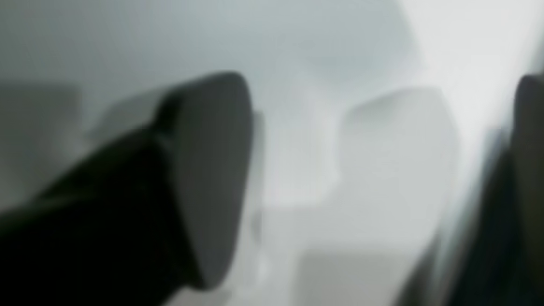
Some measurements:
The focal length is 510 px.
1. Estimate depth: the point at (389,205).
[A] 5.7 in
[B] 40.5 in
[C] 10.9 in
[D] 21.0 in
A
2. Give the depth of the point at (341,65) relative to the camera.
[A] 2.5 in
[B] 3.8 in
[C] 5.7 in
C
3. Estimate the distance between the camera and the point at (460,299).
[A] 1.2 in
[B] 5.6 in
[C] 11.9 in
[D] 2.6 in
B
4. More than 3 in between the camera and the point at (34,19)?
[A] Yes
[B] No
A
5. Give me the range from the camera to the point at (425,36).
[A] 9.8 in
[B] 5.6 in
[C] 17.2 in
B
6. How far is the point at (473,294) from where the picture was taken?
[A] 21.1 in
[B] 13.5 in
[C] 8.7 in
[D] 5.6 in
D
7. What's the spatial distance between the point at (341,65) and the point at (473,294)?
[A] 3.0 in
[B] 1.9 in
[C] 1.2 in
A
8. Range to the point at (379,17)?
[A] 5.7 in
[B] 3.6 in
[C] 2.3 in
A
